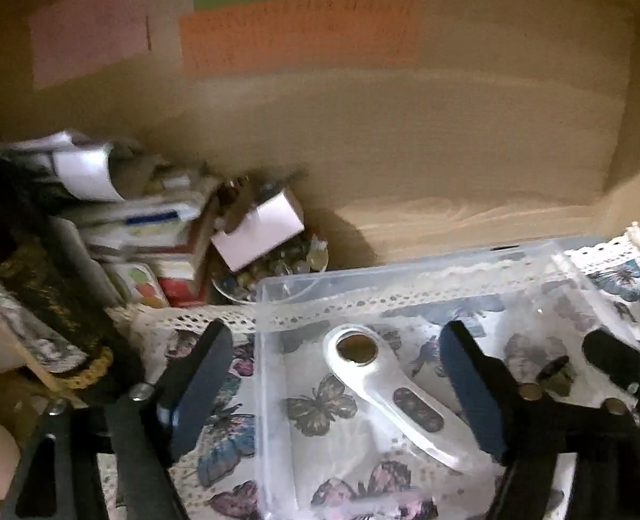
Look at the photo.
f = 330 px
Find the difference in distance from the camera, the surface at (499, 345) versus the surface at (552, 410). Measure in cm. Reply in plain English.
Approximately 18.6 cm.
please estimate depth for the surface at (340, 395)
Measure in cm. Reply in plain English.
About 22.9 cm from the camera.
What distance is the surface at (215, 427) from the camera at in cm? Reply in plain English.
About 20.5 cm.
What's the depth to the surface at (340, 378) in cm? Reply in plain English.
It's about 22.3 cm away.
